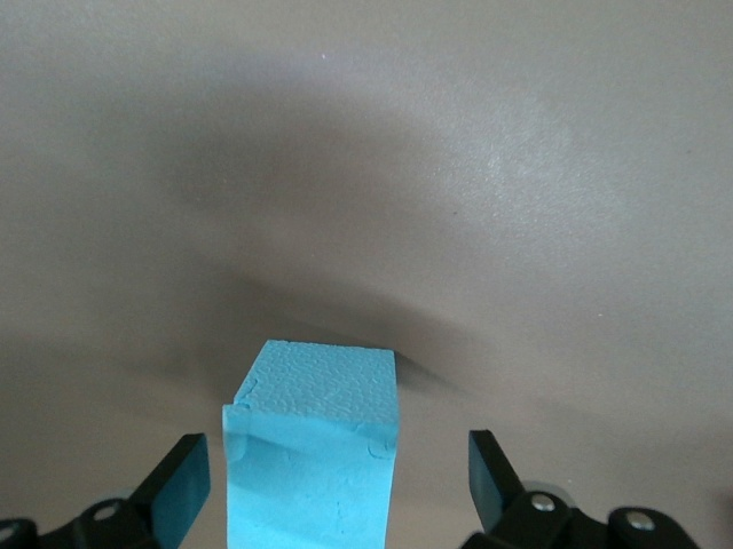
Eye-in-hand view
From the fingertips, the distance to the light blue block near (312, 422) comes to 25 mm.
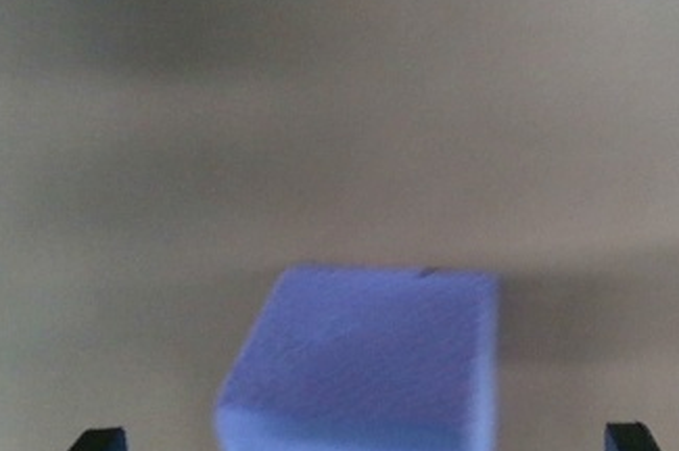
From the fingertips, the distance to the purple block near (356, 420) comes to 9 mm.
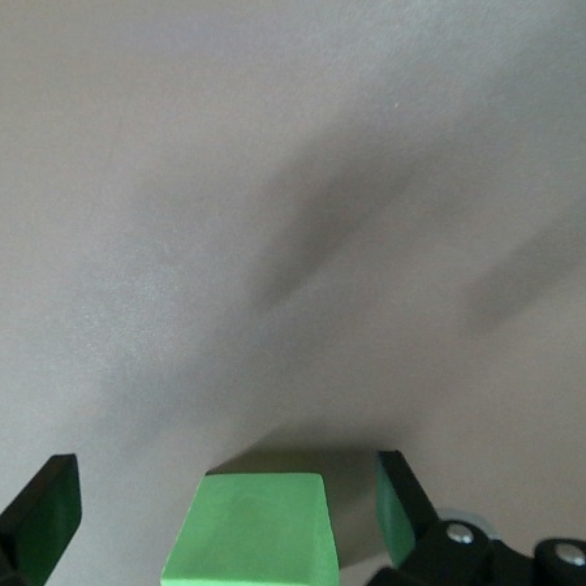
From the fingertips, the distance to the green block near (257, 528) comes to 70 mm.
